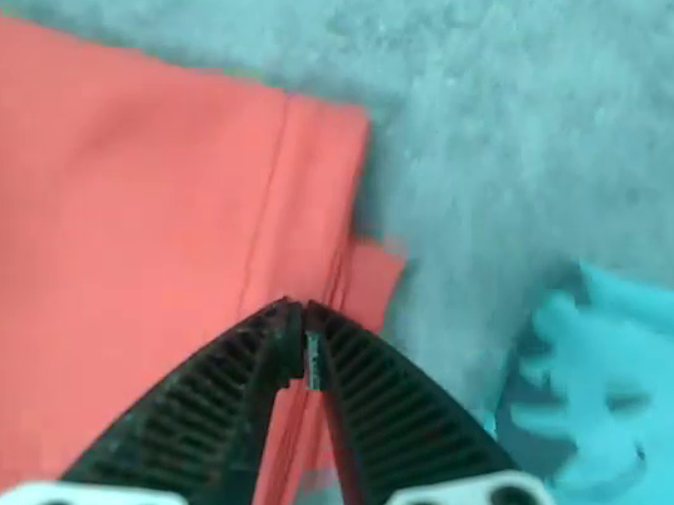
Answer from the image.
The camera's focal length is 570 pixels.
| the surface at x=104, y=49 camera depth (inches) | 4.9 |
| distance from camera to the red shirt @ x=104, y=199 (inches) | 5.3 |
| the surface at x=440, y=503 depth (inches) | 3.0 |
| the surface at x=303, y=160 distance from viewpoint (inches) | 5.1 |
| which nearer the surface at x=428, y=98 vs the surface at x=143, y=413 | surface at x=143, y=413 |
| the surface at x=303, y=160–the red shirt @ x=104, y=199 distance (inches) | 1.9 |
